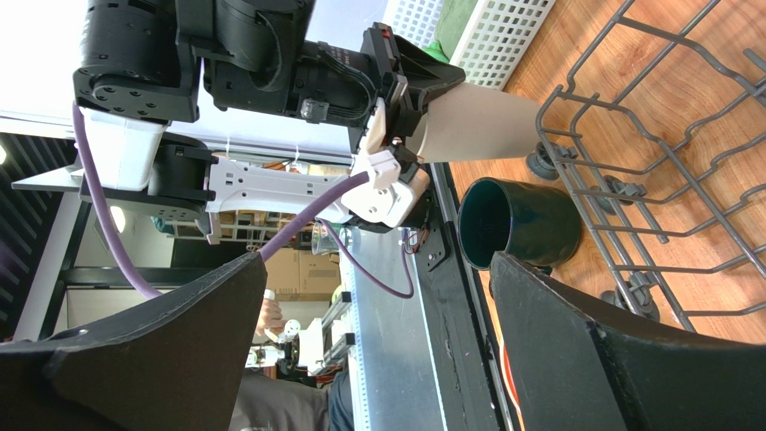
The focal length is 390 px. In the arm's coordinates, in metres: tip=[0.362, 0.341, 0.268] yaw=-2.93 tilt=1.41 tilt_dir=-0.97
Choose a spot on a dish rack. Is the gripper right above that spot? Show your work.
Dish rack: at (605, 225)
Spot straight below the gripper: (741, 280)
Offset right in the picture ≈ -0.025 m
Offset up in the picture ≈ 0.034 m
Picture right, in the arm's axes = (cos(yaw), sin(yaw)) = (cos(-2.93), sin(-2.93)) = (-0.978, -0.210)
Picture up, in the arm's axes = (-sin(yaw), cos(yaw)) = (0.210, -0.978)
Move = offset right × picture right + offset up × picture up = -0.025 × (-0.978, -0.210) + 0.034 × (0.210, -0.978) = (0.032, -0.028) m
Target = tip + move = (0.362, 0.341) + (0.032, -0.028) = (0.394, 0.313) m
Length of the move = √(0.032² + (-0.028)²) = 0.043 m
Lined up (within 0.02 m)? 0.043 ≥ 0.02, so no
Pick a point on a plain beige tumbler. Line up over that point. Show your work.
Plain beige tumbler: at (477, 123)
Spot straight below the gripper: (741, 280)
Offset right in the picture ≈ -0.120 m
Offset up in the picture ≈ 0.150 m
Picture right, in the arm's axes = (cos(yaw), sin(yaw)) = (cos(-2.93), sin(-2.93)) = (-0.978, -0.210)
Picture up, in the arm's axes = (-sin(yaw), cos(yaw)) = (0.210, -0.978)
Move = offset right × picture right + offset up × picture up = -0.120 × (-0.978, -0.210) + 0.150 × (0.210, -0.978) = (0.149, -0.121) m
Target = tip + move = (0.362, 0.341) + (0.149, -0.121) = (0.511, 0.220) m
Length of the move = √(0.149² + (-0.121)²) = 0.192 m
Lined up before moving (within 0.02 m)? 0.192 ≥ 0.02, so no
